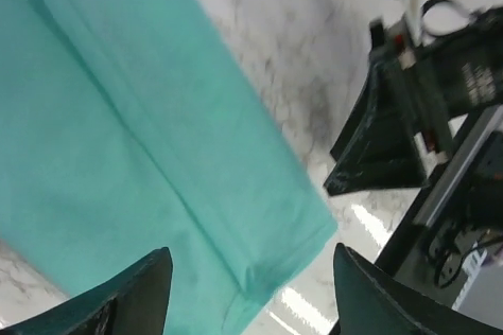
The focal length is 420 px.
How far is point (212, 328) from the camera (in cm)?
31.4
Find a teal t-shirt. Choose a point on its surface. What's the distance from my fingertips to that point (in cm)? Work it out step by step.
Where the fingertips would meet: pixel (249, 258), depth ~ 14.9 cm
Teal t-shirt: pixel (100, 130), depth ~ 28.7 cm
Forward = object depth - fingertip depth = 28.7 - 14.9 = 13.8 cm
Right of the fingertips ~ -10.5 cm
Down from the fingertips ~ -7.1 cm
Distance = sqrt(forward**2 + right**2 + down**2) = sqrt(13.8**2 + (-10.5)**2 + (-7.1)**2) = 18.7 cm
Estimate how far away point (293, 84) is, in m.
0.368
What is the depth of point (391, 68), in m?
0.254
